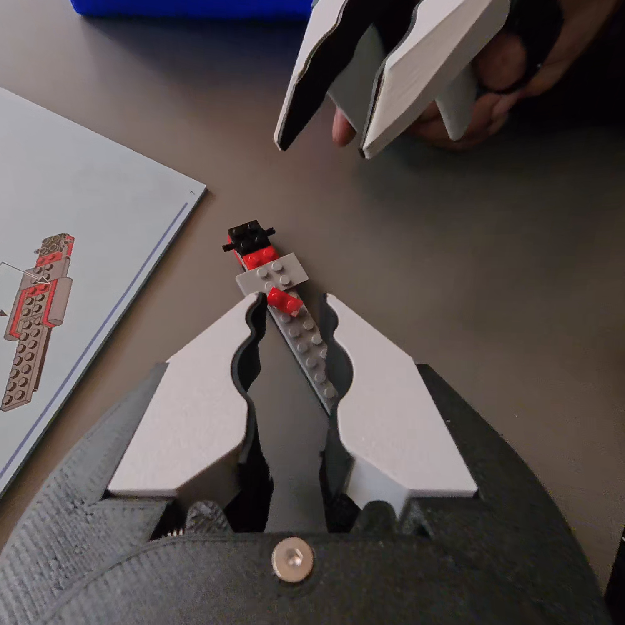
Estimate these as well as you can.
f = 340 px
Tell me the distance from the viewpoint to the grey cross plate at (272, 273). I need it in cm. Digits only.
16.2

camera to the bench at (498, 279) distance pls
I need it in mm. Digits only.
210

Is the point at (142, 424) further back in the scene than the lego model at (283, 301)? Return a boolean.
false

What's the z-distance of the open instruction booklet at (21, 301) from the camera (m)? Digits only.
0.137

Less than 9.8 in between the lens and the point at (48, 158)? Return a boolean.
true

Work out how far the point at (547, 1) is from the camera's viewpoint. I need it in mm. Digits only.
140

